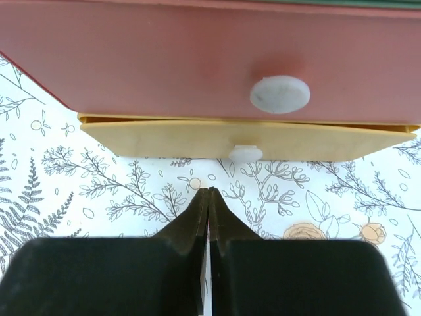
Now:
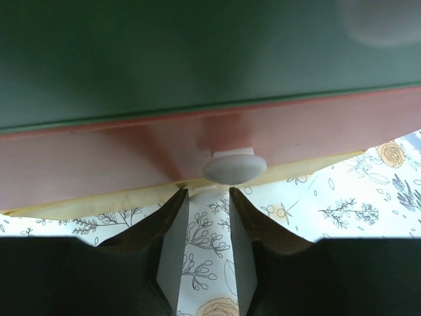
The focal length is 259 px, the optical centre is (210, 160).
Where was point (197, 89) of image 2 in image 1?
out of view
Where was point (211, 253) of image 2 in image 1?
[293, 184]
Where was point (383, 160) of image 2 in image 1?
out of view
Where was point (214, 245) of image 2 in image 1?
[295, 177]
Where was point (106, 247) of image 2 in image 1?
on the gripper
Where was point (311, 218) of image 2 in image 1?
[386, 154]
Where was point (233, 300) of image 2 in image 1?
[315, 225]
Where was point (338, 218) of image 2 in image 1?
[413, 155]
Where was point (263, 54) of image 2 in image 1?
out of view
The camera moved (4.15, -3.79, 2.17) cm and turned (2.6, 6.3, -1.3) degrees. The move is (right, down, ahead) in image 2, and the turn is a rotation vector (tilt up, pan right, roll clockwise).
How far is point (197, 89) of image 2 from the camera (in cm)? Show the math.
Match in image 1: out of view, so can't triangulate
Estimated depth ≈ 6.8 cm
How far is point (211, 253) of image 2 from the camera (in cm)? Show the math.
Match in image 1: (293, 184)
Lens distortion: small
Without the rotation = (293, 184) rotated by (-2.6, -6.3, 1.3) degrees = (262, 197)
Disparity in y = 197 - 253 = -56 px
Pixels from centre = 197 - 160 = 37 px
Depth = (focal length × move down - pixels from centre × move ahead) / disparity = (259 × (-3.79) - 37 × 2.17) / (-56) = (-981.61 - 80.29) / (-56) = -1061.9 / (-56) = 19.0 cm
